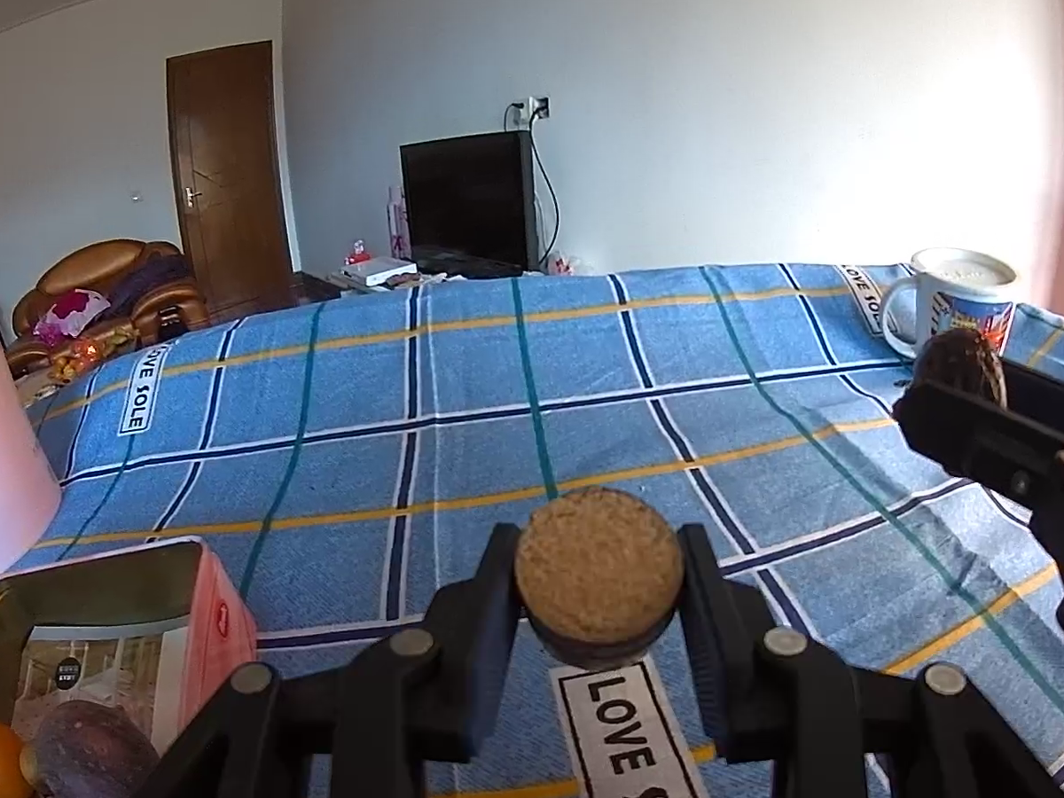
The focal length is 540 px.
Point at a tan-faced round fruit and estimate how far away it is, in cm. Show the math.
Pixel: (599, 573)
Opposite edges: (523, 601), (682, 552)
Size in pixels = √((682 − 523)² + (601 − 552)²) = 166 px
Physical size ≈ 3.2 cm
Depth = focal length × physical size ÷ size in pixels = 540 × 3.2 ÷ 166 = 10.4 cm
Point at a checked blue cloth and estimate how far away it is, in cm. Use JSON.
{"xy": [453, 471], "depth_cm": 29.0}
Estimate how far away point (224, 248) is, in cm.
331.4
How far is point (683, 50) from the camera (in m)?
1.15
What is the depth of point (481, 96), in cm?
171.9
